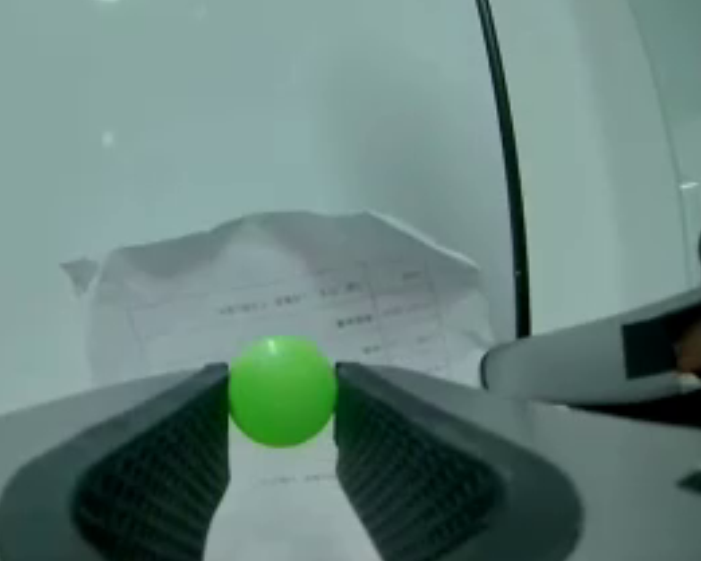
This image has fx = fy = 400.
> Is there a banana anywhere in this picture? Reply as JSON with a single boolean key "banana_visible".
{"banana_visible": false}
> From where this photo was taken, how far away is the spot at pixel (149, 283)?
Looking through the camera, the spot at pixel (149, 283) is about 23.1 cm away.
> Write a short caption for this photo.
Gripper jaws near a crumpled printed sheet
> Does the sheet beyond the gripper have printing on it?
Yes, faint printed text.
